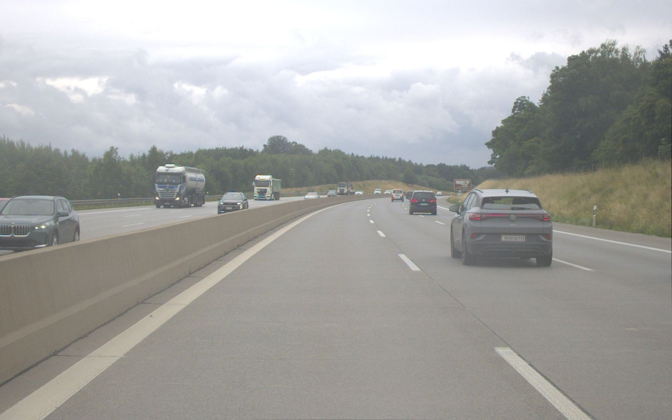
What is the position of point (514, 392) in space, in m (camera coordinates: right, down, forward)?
(1.38, 1.40, 9.26)

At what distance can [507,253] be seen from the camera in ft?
74.9

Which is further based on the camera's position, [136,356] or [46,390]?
[136,356]

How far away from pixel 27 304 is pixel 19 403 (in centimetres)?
174

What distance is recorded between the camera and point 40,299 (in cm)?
1052

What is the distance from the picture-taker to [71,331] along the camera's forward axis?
1125 cm

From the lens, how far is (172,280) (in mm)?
17961

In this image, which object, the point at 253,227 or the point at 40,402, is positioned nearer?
the point at 40,402

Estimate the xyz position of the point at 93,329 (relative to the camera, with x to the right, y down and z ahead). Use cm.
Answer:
(-246, 121, 1219)

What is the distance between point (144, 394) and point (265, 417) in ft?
4.07

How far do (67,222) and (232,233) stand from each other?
646 centimetres

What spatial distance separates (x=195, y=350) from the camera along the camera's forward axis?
11497 mm

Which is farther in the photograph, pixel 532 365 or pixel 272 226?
pixel 272 226

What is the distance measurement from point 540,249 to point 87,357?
44.0 ft

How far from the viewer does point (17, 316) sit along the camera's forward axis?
976cm

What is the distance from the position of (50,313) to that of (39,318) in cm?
40

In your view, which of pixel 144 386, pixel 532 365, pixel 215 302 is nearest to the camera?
pixel 144 386

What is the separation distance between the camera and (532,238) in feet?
74.0

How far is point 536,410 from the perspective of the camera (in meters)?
8.44

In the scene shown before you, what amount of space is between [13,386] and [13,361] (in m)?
0.20

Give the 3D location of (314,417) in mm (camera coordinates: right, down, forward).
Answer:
(-146, 1402, 8173)

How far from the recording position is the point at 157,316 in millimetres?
14260

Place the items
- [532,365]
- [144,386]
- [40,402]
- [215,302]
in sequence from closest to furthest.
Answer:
[40,402]
[144,386]
[532,365]
[215,302]
